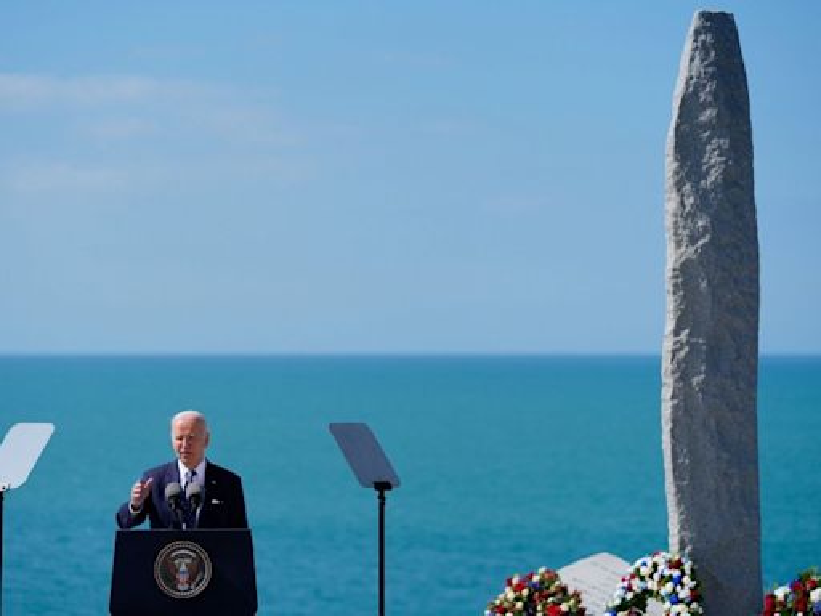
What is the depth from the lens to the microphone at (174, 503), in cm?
1584.0
